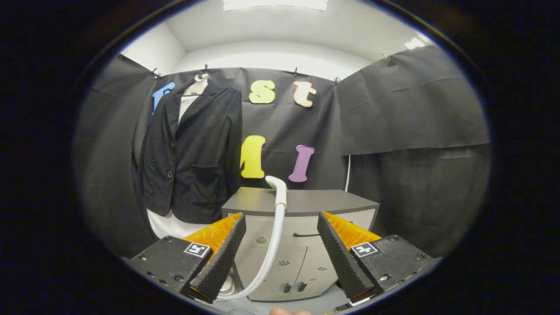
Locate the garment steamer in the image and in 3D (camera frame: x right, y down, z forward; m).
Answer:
(281, 188), at (-0.010, 0.110, 0.459)

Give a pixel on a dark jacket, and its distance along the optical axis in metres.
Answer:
(193, 153), 0.399 metres

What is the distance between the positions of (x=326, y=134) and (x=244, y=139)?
1.980 ft

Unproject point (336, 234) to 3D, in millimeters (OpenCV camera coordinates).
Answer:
(41, 68, 90)

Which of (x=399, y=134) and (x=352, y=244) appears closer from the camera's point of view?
(x=352, y=244)

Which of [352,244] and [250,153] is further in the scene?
[250,153]

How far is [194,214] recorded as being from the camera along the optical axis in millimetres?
361

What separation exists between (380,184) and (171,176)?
104.1 centimetres

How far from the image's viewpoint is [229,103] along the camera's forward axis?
0.458 meters

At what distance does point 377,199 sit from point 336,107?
867 mm

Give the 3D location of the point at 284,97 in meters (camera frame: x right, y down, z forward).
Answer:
(0.001, -0.529, 0.954)

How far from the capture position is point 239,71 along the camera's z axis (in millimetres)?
869

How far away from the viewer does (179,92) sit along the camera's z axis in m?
0.395

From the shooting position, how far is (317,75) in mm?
1022

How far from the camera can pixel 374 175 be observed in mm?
766

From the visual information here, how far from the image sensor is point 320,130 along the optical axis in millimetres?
1040

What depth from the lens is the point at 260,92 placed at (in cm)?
90.4

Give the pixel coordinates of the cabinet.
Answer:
[306, 203]

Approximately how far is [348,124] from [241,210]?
95.3cm
